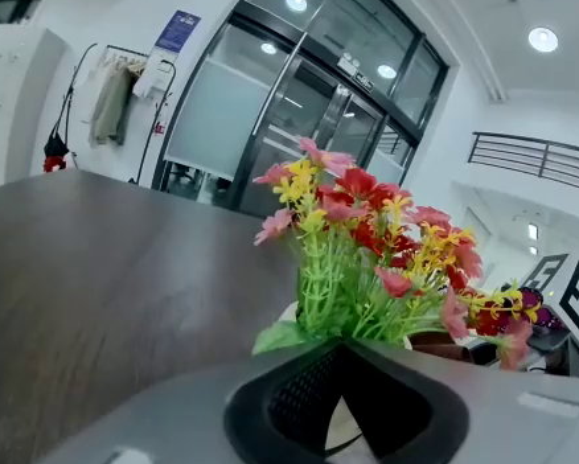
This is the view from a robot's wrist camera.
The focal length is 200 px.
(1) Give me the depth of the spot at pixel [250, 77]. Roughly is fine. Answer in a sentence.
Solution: Seen from the camera, the spot at pixel [250, 77] lies at a depth of 83 inches.
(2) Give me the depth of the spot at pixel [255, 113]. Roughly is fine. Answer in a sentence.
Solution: Seen from the camera, the spot at pixel [255, 113] lies at a depth of 89 inches.
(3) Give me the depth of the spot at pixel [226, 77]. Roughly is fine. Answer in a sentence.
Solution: Seen from the camera, the spot at pixel [226, 77] lies at a depth of 80 inches.
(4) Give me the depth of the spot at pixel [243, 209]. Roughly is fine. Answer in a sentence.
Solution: Seen from the camera, the spot at pixel [243, 209] lies at a depth of 104 inches.
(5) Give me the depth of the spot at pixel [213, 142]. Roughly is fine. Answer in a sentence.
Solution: Seen from the camera, the spot at pixel [213, 142] lies at a depth of 89 inches.
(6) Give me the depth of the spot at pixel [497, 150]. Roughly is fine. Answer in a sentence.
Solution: Seen from the camera, the spot at pixel [497, 150] lies at a depth of 95 inches.
